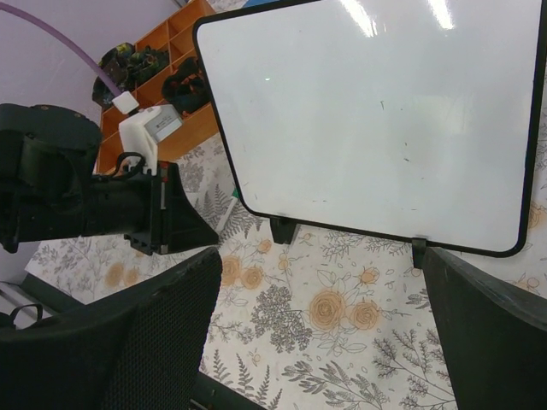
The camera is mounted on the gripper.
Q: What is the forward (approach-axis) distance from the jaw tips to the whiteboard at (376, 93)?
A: roughly 169 mm
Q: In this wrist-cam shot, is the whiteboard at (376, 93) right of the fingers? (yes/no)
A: yes
